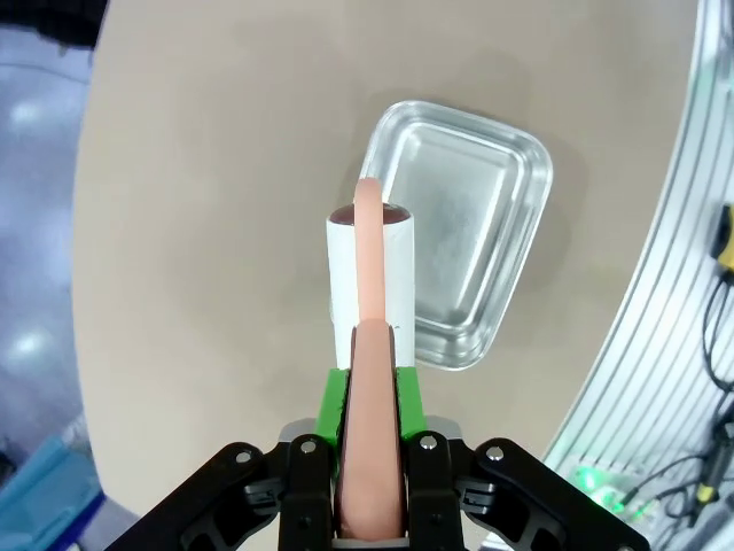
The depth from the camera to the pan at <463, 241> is 33.9 cm.
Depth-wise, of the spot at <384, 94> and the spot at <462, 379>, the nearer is the spot at <384, 94>.
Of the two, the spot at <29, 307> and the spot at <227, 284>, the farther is the spot at <29, 307>.
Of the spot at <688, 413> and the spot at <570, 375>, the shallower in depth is the spot at <570, 375>.
